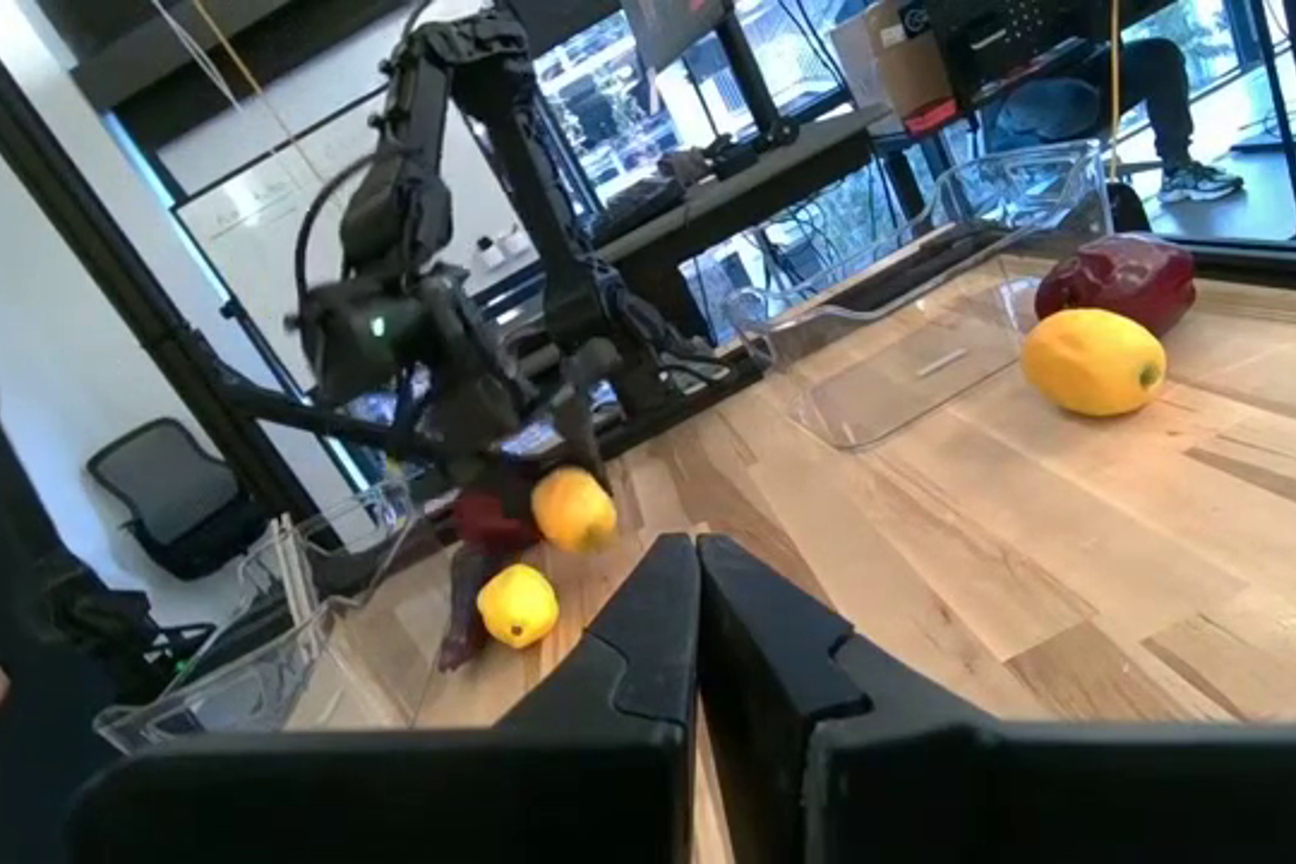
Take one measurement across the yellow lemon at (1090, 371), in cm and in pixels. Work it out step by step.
Actual size ~ 5.5 cm
Opposite edges: (1078, 410), (1111, 312)
Apparent size = sqrt((1111 - 1078)**2 + (410 - 312)**2) = 103 px
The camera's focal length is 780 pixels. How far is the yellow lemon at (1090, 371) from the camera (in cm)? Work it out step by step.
Distance from the camera = focal length * actual size / apparent size = 780 * 5.5 / 103 = 41.7 cm
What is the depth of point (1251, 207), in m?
2.409
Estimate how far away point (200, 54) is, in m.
3.127
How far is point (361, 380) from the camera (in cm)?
49.8
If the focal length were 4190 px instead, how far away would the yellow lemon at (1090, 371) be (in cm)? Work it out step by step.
Distance from the camera = focal length * actual size / apparent size = 4190 * 5.5 / 103 = 223.7 cm
